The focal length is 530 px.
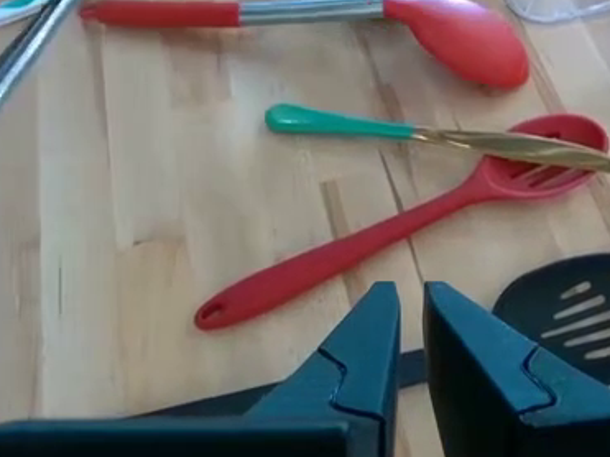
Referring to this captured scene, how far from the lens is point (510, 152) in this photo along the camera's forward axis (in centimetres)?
31.7

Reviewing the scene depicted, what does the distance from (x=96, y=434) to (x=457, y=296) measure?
2.90 inches

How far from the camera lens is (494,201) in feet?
1.068

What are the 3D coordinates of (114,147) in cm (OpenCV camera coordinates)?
(-12.5, -5.5, 37.3)

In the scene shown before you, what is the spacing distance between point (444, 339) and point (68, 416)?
27.7cm

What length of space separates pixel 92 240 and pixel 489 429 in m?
0.319

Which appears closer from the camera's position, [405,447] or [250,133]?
[405,447]

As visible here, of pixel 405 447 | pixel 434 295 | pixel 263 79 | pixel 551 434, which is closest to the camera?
pixel 551 434

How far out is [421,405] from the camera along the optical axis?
11.23 inches

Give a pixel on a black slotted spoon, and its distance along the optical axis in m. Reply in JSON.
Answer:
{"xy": [592, 313], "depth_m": 0.283}

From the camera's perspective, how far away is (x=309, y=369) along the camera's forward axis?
0.071 meters

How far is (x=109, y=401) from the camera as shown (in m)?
0.307

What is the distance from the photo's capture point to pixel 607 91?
348 millimetres

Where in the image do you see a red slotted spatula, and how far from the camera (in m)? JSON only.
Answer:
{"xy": [403, 222], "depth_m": 0.314}

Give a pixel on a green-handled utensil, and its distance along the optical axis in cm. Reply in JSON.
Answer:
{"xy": [418, 133], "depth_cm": 33.9}

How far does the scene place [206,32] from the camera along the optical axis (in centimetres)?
40.5

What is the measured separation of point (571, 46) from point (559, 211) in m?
0.134

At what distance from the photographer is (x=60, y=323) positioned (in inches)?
12.92

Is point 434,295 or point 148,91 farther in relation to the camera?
point 148,91

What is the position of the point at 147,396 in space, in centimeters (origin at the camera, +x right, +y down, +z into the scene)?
(-8.5, 9.2, 30.6)

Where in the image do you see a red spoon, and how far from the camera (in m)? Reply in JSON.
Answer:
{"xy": [321, 17], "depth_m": 0.359}
